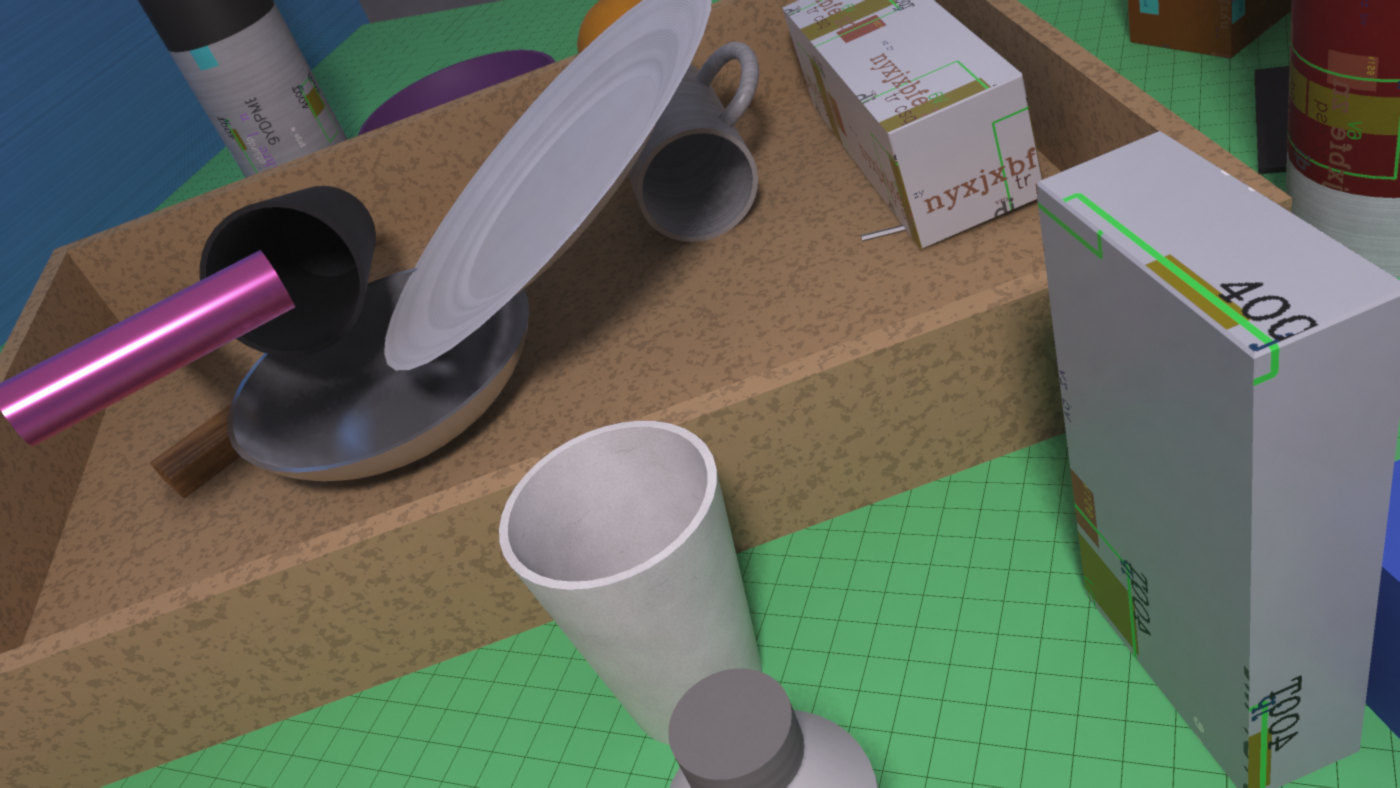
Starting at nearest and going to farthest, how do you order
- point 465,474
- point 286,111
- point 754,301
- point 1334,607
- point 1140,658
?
1. point 1334,607
2. point 1140,658
3. point 465,474
4. point 754,301
5. point 286,111

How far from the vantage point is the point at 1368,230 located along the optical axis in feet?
1.578

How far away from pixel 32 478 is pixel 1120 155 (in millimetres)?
578

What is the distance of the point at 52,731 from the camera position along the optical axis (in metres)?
0.457

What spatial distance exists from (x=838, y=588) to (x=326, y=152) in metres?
0.479

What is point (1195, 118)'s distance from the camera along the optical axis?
24.55 inches

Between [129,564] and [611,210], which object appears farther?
[611,210]

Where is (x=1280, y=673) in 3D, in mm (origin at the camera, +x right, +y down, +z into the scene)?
(155, 74, 307)

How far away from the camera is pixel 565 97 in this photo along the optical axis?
2.168 feet

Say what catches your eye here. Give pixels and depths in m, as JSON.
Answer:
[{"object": "box", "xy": [1226, 446], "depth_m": 0.264}, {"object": "plate", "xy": [546, 178], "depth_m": 0.616}]

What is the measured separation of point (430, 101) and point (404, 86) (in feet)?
0.405

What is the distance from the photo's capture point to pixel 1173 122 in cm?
49.0

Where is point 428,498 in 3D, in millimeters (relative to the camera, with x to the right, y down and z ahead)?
(-104, 40, 441)

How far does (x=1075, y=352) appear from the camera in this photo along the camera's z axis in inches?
12.94

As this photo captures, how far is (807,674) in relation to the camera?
422 mm

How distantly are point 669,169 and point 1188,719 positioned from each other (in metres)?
0.482

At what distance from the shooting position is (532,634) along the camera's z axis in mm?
476

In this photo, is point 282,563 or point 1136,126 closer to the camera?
point 282,563
